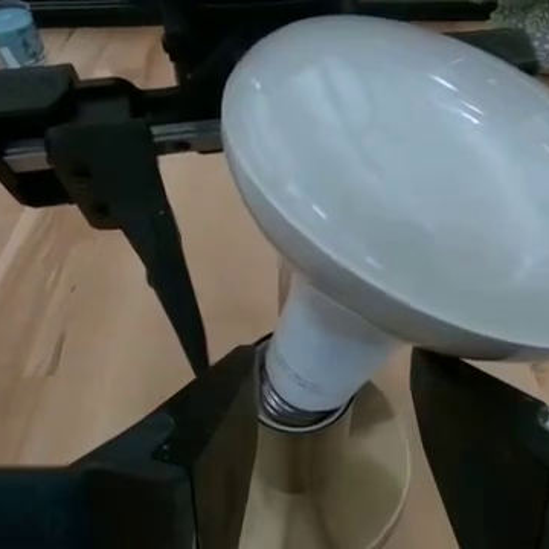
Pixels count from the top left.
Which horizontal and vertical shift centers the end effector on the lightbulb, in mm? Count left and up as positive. -15, +39
